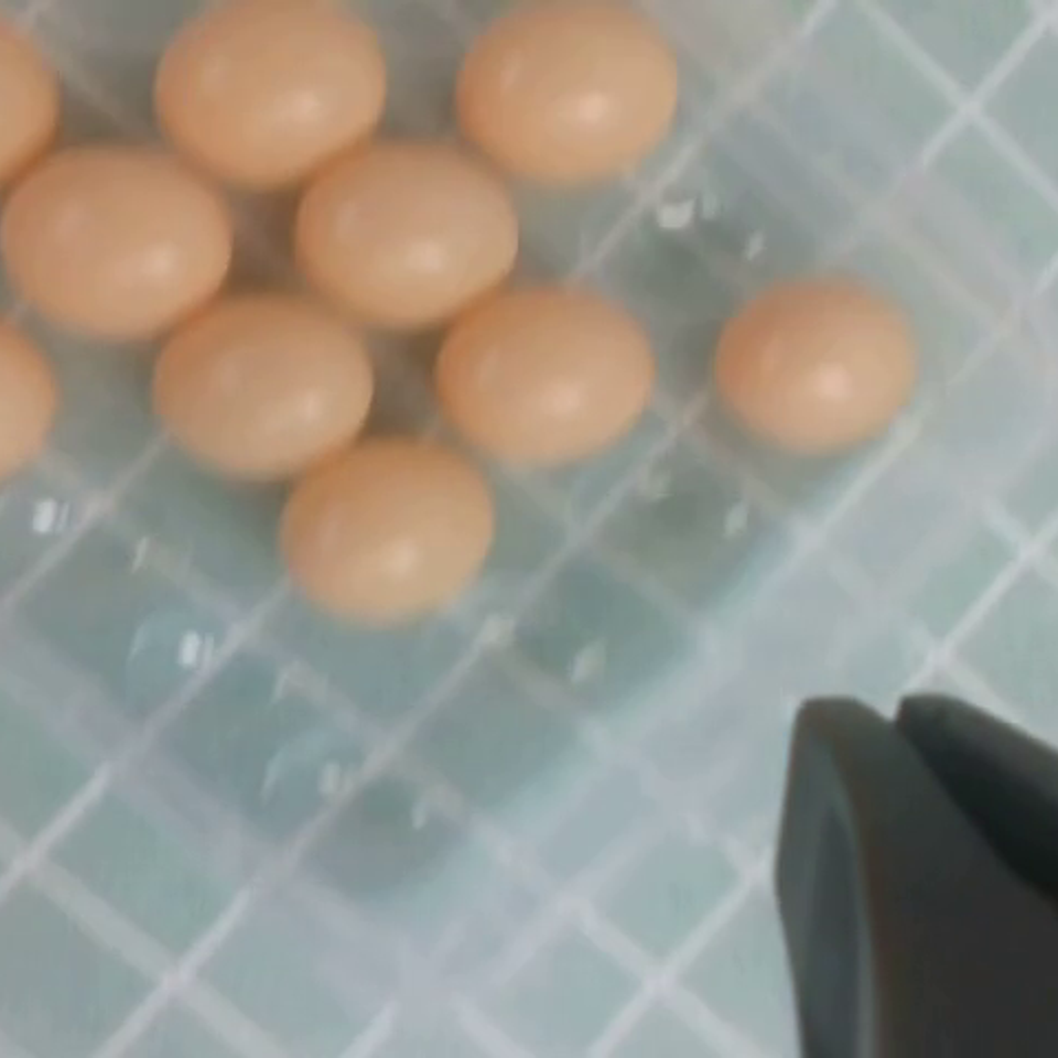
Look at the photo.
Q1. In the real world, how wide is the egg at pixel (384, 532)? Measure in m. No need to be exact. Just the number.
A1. 0.05

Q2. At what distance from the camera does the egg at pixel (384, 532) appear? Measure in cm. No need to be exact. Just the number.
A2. 30

